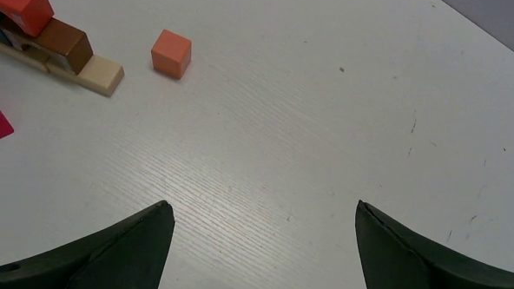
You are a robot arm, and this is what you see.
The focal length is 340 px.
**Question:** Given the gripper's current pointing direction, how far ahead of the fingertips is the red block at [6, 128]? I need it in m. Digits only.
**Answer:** 0.131

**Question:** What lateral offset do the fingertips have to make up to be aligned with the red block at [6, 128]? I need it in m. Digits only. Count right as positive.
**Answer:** -0.231

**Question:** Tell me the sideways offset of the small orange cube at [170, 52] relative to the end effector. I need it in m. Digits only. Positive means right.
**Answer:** -0.099

